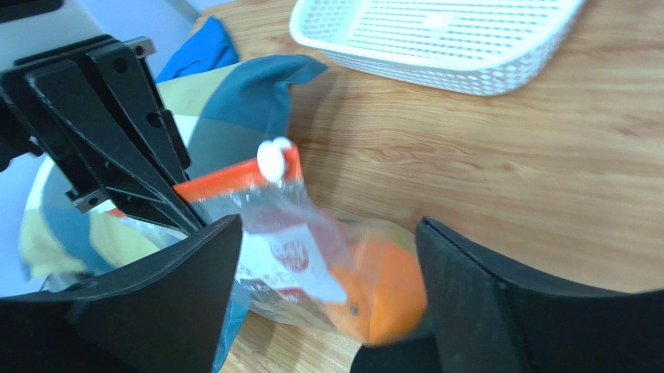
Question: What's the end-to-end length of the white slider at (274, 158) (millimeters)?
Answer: 19 mm.

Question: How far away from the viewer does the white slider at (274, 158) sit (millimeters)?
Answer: 146 mm.

